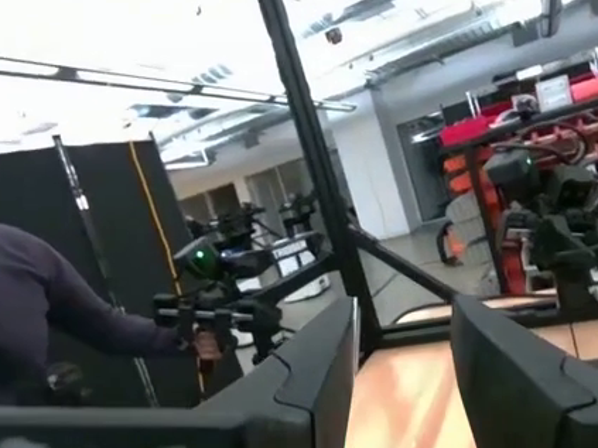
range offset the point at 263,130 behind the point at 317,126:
15 ft
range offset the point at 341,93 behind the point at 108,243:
10 ft
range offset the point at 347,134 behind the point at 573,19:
4 ft
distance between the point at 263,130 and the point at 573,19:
11 ft
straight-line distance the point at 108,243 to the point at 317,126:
6 ft
